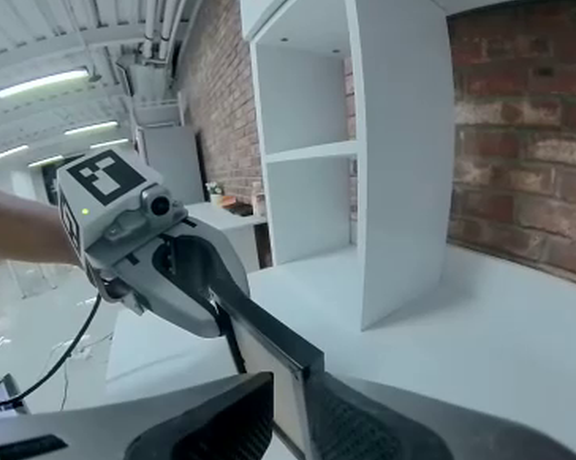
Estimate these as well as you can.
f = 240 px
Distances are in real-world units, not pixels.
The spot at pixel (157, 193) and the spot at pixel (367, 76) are 24.8 centimeters apart.
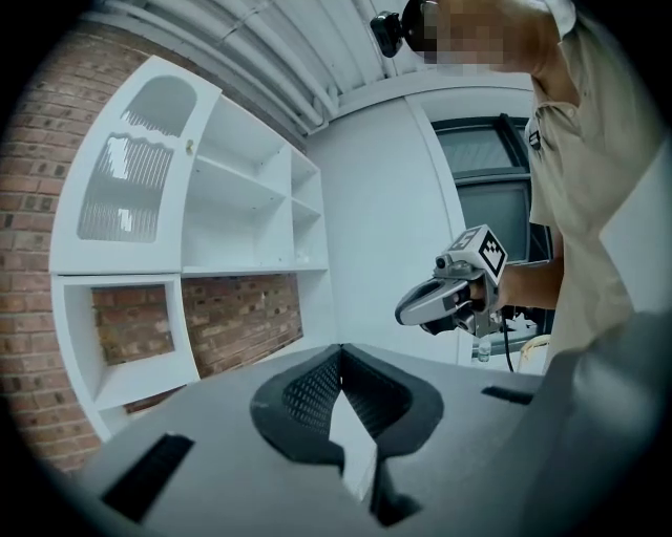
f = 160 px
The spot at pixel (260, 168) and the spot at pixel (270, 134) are 21.0 centimeters apart.
